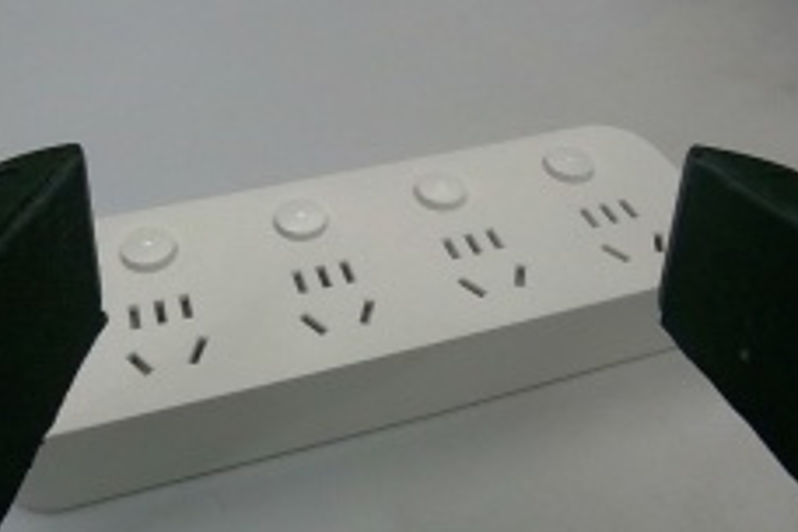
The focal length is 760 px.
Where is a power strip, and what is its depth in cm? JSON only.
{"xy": [337, 302], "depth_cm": 18.9}
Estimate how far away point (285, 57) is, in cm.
33.4
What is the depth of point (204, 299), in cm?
19.0
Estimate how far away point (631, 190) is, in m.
0.22
